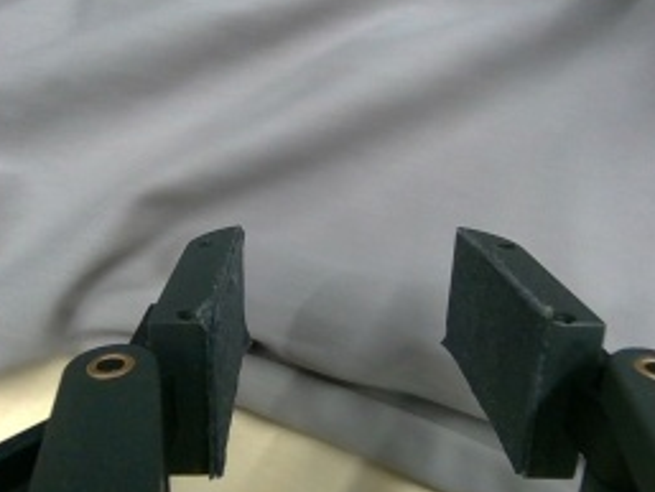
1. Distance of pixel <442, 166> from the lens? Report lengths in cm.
Approx. 16.2 cm.
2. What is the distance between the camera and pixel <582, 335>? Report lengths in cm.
Approx. 7.4 cm.
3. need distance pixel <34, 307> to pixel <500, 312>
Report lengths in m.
Approx. 0.118 m.
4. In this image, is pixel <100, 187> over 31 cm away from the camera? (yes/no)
No.
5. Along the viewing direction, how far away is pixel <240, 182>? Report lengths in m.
Approx. 0.160 m.
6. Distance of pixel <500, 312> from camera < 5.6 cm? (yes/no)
No.
